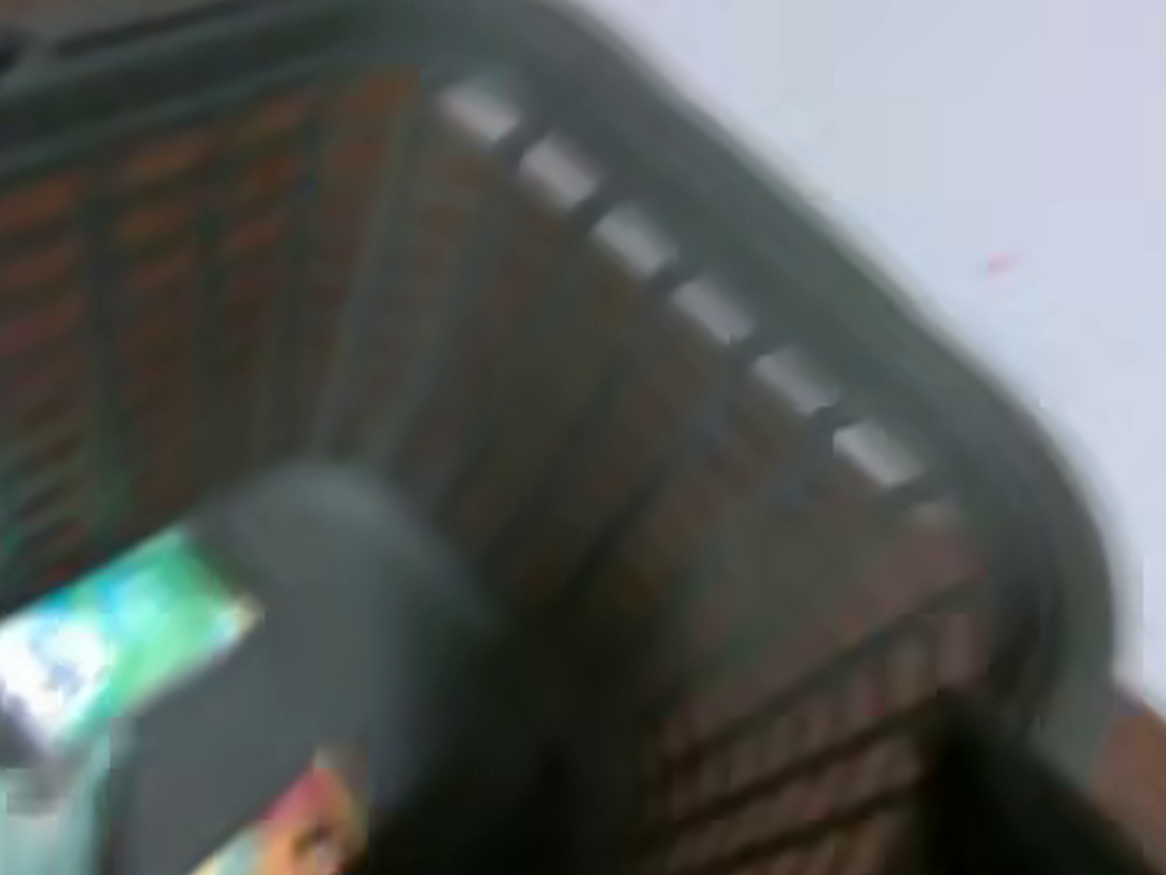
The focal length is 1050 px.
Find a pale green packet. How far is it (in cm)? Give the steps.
Pixel: (143, 621)
Endpoints: (78, 582), (151, 696)
Size in the image = sqrt((151 - 78)^2 + (696 - 582)^2) = 135 px
Actual size ≈ 5.3 cm
Depth = focal length * actual size / size in the image = 1050 * 5.3 / 135 = 41.2 cm
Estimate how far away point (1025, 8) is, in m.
0.502
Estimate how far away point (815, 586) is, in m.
0.373
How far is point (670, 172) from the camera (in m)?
0.345
